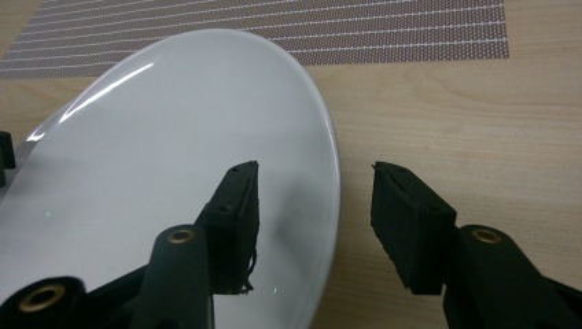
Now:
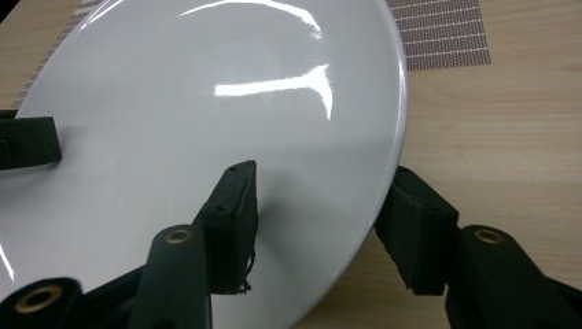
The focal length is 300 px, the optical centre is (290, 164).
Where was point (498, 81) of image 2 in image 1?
[516, 79]
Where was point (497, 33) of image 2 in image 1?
[520, 22]
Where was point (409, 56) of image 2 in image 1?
[415, 45]
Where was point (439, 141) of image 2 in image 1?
[441, 147]
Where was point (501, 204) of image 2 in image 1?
[506, 226]
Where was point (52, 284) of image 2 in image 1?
on the gripper
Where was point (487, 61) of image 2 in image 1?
[505, 54]
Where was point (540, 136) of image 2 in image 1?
[559, 148]
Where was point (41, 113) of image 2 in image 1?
out of view
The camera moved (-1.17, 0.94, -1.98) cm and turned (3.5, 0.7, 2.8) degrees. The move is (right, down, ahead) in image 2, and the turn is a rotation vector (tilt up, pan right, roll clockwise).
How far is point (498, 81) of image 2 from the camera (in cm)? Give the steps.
Match in image 1: (516, 79)
Lens distortion: small
Without the rotation = (516, 79) rotated by (-3.5, -0.7, -2.8) degrees = (503, 89)
Shift in y = 89 - 81 = 8 px, too small to triangulate
Depth by eye ≈ 17.0 cm
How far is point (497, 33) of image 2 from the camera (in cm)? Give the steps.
Match in image 1: (520, 22)
Lens distortion: small
Without the rotation = (520, 22) rotated by (-3.5, -0.7, -2.8) degrees = (502, 35)
Shift in x = 502 - 497 = 5 px, too small to triangulate
Depth by eye ≈ 18.5 cm
